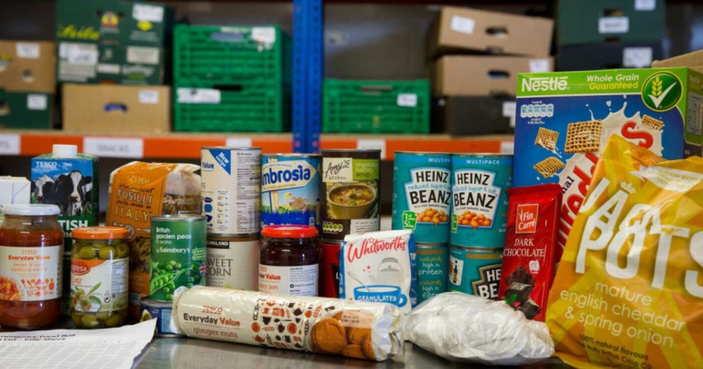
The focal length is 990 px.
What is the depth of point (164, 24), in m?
3.447
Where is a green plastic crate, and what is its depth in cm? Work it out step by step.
Location: (233, 108)
Opposite edges: (174, 109), (289, 106)
Size in the image = √((289 - 174)² + (109 - 106)²) = 115 px
True size ≈ 39.9 cm
Depth = focal length · true size / size in the image = 990 · 39.9 / 115 = 343.5 cm
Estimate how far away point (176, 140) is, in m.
3.354
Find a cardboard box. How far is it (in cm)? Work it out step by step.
Location: (489, 33)
Opposite edges: (430, 31), (551, 36)
Size in the image = √((551 - 430)² + (36 - 31)²) = 121 px
True size ≈ 42.5 cm
Depth = focal length · true size / size in the image = 990 · 42.5 / 121 = 347.7 cm
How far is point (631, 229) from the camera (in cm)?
187.7
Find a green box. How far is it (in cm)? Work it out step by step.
Location: (375, 106)
Opposite edges: (322, 106), (428, 106)
Size in the image = 428 - 322 = 106 px
True size ≈ 36.8 cm
Depth = focal length · true size / size in the image = 990 · 36.8 / 106 = 343.7 cm
